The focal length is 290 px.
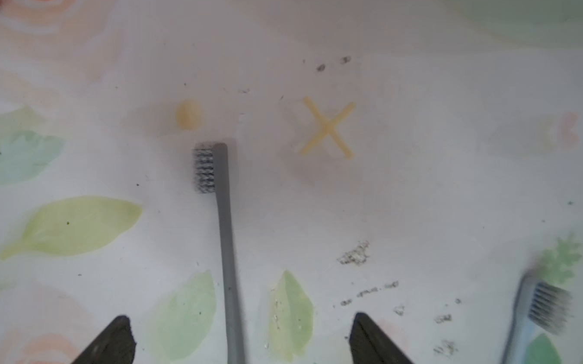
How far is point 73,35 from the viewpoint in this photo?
0.349ft

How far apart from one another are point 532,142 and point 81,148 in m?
0.212

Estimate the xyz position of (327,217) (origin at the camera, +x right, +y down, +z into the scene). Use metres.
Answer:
(0.016, 0.016, 0.145)

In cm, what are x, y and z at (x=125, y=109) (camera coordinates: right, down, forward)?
(-7.2, -3.0, 11.6)

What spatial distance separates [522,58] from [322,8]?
98 millimetres

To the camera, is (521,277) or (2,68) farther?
(521,277)

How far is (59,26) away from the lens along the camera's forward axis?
0.344 ft

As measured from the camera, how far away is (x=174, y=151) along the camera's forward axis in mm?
123

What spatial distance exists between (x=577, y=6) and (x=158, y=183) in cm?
20.9

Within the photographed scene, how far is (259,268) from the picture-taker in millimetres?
141

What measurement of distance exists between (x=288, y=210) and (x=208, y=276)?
0.048m

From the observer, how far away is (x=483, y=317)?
0.172 metres

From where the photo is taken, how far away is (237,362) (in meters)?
0.146

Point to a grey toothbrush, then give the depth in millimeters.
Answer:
[227,260], 137 millimeters

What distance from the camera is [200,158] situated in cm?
12.6

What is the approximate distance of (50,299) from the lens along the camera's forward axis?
0.395 ft

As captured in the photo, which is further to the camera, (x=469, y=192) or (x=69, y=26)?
(x=469, y=192)
